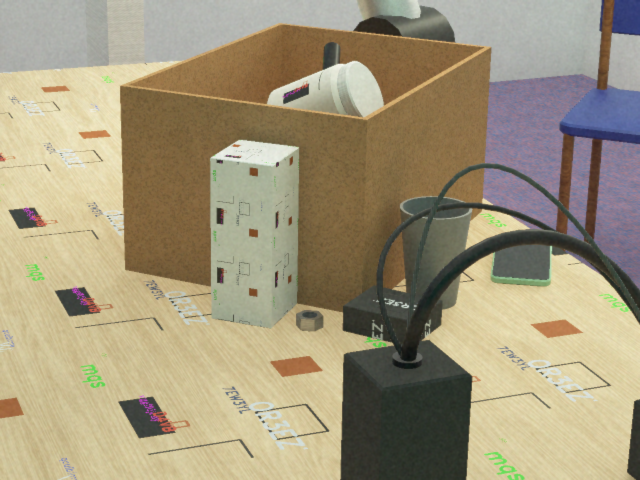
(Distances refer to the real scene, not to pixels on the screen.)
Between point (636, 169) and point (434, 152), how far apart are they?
323.9cm

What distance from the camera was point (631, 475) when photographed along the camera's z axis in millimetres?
1272

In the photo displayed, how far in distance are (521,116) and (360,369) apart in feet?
14.538

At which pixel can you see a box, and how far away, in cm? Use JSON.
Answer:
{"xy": [254, 232], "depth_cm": 153.4}

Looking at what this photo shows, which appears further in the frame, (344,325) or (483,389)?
(344,325)

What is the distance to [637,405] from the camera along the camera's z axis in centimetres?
125.1

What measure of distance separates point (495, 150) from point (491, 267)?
3332 mm

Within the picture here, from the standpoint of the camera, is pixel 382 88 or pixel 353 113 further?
pixel 382 88

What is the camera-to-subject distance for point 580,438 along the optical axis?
4.399 ft

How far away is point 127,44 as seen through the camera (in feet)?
13.428

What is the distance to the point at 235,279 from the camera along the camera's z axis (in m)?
1.560

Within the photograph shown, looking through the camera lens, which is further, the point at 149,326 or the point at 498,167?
the point at 149,326

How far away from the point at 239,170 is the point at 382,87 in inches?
18.68

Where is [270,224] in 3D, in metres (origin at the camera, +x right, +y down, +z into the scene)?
(-0.051, -0.016, 1.524)

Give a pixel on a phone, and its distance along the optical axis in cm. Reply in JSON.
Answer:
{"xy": [522, 265], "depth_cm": 173.3}

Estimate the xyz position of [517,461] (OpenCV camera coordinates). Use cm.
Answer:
(17.4, 19.5, 129.7)

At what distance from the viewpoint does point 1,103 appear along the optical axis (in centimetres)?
242.0

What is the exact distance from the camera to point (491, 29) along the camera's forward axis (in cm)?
586.7

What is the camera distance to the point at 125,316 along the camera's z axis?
158.8 cm
